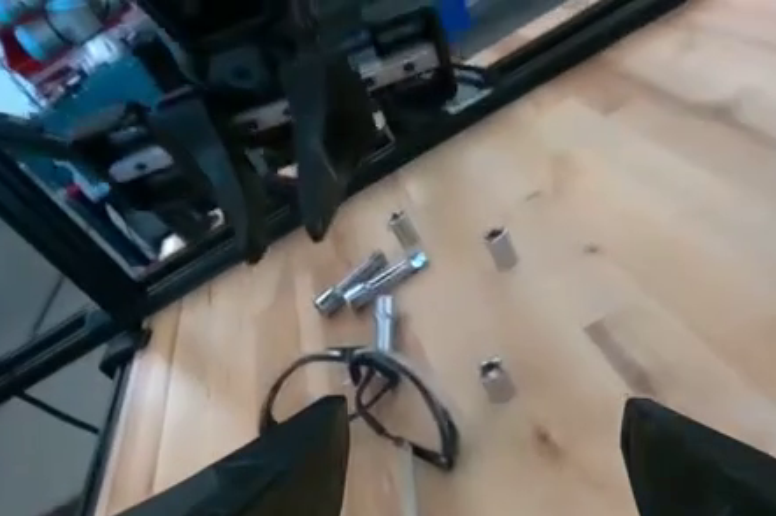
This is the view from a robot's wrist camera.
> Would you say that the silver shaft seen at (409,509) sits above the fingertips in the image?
no
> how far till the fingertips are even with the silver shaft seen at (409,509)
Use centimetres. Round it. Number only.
15
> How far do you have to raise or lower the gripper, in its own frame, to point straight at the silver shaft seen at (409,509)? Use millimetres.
142 down
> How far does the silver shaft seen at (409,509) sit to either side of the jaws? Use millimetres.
24 left
